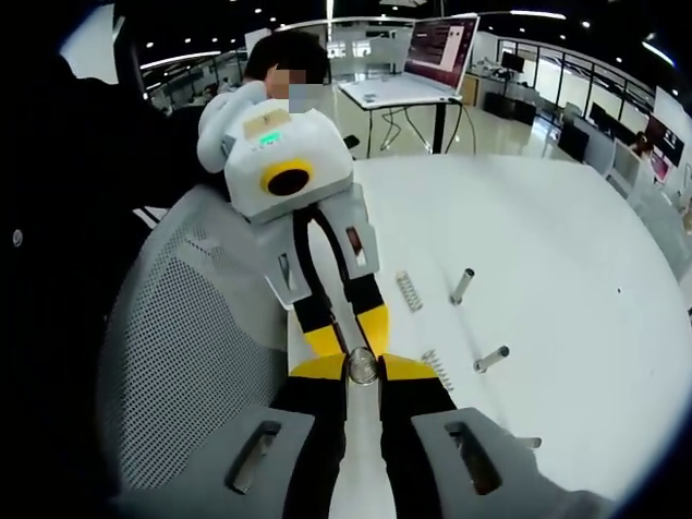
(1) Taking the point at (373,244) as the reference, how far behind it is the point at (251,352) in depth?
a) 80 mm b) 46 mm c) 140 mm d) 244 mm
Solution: a)
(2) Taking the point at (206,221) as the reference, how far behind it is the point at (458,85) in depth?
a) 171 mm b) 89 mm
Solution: a)
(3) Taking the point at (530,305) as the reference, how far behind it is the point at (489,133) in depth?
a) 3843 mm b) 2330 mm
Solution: b)
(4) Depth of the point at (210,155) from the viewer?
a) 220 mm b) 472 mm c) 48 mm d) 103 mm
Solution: d)
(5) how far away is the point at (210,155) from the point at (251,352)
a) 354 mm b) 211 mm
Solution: b)
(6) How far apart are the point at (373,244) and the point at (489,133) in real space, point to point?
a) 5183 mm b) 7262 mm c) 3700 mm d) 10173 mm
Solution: c)
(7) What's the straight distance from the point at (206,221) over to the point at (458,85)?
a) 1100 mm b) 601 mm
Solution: b)
